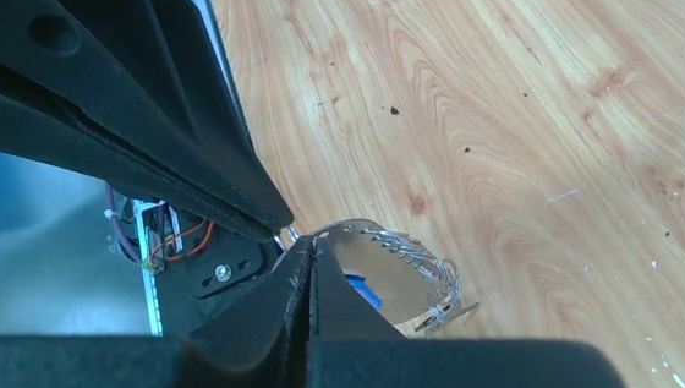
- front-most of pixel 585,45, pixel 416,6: pixel 585,45
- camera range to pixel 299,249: 133 mm
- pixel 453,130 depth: 423 mm
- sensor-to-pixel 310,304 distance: 99 mm
